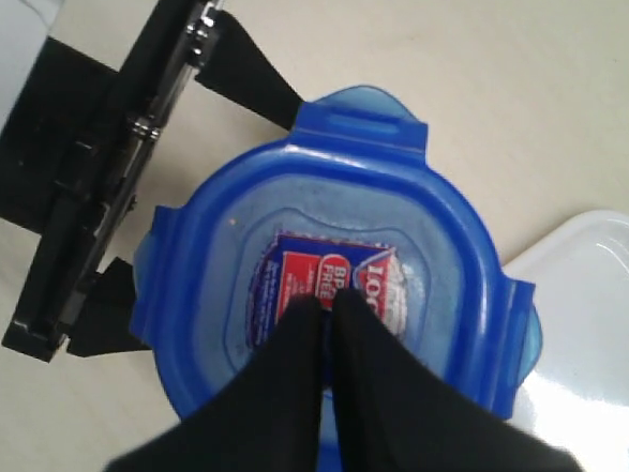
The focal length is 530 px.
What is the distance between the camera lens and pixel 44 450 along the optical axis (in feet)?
1.02

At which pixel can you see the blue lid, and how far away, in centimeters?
(392, 187), 12.2 centimeters

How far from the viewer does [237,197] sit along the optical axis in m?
0.12

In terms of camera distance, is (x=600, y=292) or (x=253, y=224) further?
(x=600, y=292)

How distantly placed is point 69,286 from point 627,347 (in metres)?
0.28

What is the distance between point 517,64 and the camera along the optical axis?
29.7 cm

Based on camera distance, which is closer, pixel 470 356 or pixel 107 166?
pixel 470 356

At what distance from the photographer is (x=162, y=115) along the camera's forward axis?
0.15 metres

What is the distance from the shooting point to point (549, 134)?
0.30 meters

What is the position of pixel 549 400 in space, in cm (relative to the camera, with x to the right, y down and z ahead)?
(12.6, 8.9, 29.5)

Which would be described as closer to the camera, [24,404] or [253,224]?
[253,224]

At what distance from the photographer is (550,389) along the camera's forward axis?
294mm

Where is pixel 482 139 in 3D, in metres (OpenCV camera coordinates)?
(0.095, -0.054, 0.298)

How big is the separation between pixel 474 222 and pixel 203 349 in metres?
0.07

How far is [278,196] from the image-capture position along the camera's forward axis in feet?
0.40

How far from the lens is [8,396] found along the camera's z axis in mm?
312

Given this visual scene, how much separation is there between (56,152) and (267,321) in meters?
0.08

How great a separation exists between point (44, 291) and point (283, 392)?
107mm
